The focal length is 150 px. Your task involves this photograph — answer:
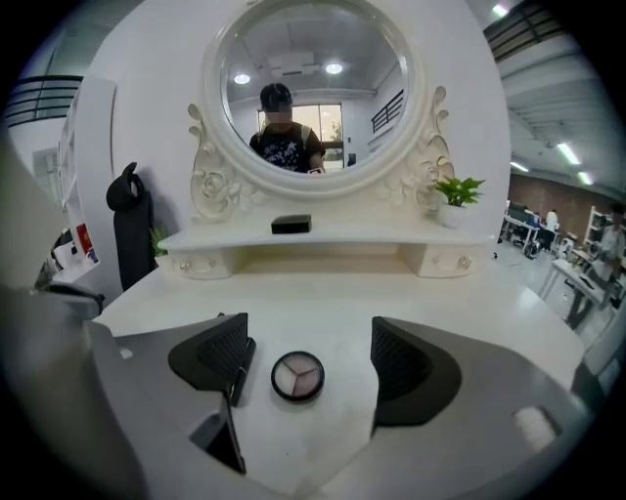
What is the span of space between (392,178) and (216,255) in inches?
15.55

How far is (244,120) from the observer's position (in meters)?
2.497

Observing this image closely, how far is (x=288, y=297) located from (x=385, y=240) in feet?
0.591

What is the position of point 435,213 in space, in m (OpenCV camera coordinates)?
(0.293, -0.079, 0.283)

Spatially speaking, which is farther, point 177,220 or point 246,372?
point 177,220

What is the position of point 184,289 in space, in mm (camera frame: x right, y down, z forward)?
(-266, 90, 247)

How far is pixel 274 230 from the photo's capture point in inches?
9.38

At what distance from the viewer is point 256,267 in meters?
0.322

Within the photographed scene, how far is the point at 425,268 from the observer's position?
0.773ft

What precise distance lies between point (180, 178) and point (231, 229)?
1.071 feet

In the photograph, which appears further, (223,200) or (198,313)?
(223,200)

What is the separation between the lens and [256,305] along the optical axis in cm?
21.7

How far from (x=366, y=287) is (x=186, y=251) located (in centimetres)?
35.5

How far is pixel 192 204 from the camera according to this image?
33.0 cm

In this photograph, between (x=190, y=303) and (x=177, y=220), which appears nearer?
(x=190, y=303)

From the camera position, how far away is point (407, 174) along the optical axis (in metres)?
0.269

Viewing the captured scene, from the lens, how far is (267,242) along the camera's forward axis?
23.5 centimetres

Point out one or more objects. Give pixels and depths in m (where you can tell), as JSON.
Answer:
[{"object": "oval mirror", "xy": [310, 87]}, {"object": "white dressing table", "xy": [324, 293], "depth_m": 0.236}, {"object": "flat black case", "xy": [290, 224], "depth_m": 0.233}, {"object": "round eyeshadow compact", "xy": [297, 375], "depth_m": 0.108}]
